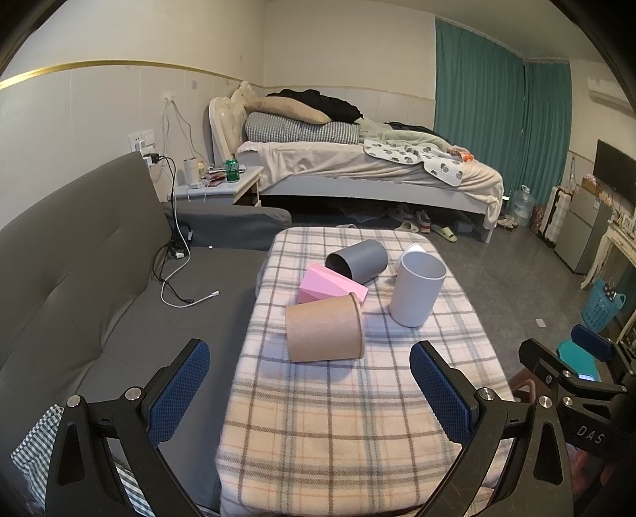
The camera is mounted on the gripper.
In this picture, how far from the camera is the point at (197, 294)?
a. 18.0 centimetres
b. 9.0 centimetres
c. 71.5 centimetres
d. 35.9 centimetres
c
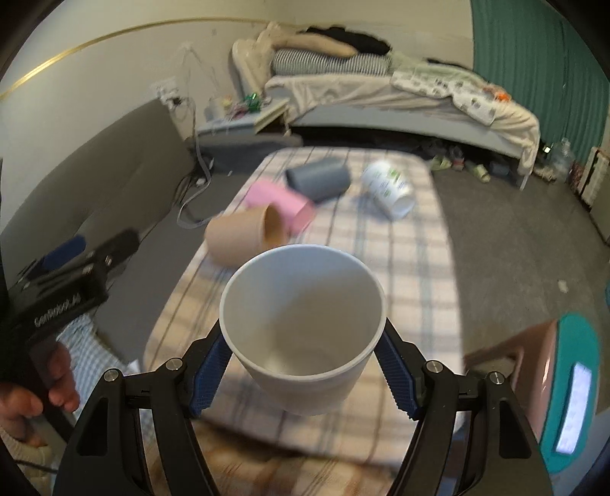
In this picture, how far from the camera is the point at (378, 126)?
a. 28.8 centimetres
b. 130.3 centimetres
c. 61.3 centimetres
b
